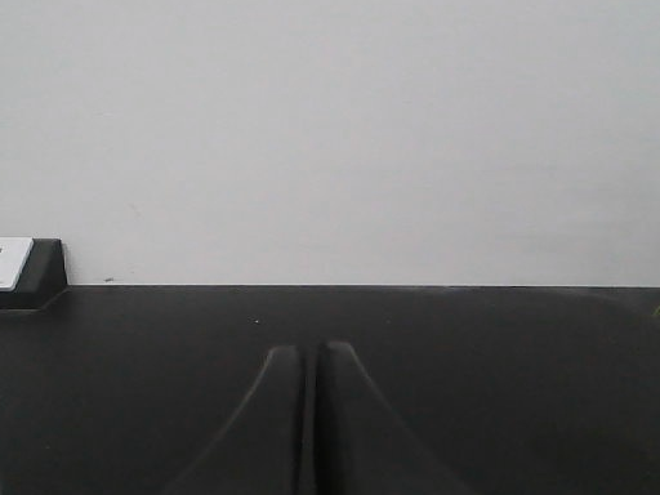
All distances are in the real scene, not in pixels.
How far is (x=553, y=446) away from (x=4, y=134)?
29.60 inches

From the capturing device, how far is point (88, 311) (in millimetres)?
805

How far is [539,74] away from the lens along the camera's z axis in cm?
81.9

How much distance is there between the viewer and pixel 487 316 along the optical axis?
79.8cm

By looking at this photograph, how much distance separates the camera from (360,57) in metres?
0.807

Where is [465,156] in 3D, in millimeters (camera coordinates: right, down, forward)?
(180, -121, 851)

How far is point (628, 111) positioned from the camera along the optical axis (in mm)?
838

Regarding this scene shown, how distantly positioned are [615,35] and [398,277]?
412mm

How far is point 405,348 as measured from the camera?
0.710 m

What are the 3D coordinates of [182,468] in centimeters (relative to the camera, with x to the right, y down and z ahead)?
(-11.5, 17.3, 50.3)

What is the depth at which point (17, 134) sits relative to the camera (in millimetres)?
837

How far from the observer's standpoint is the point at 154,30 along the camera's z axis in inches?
31.26

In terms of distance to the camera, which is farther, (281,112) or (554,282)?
(554,282)

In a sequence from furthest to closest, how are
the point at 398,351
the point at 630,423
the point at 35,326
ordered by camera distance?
the point at 35,326, the point at 398,351, the point at 630,423

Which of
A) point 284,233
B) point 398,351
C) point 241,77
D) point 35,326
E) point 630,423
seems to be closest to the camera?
point 630,423

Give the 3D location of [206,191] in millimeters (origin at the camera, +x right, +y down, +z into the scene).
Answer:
(-167, -76, 860)

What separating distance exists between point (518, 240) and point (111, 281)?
571 mm

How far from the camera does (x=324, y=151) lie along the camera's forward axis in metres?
0.846

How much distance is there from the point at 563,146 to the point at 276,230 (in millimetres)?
397

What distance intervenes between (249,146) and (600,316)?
1.613 feet

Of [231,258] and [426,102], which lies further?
[231,258]

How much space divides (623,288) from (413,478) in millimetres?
923

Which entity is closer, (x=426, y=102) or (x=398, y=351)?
(x=398, y=351)
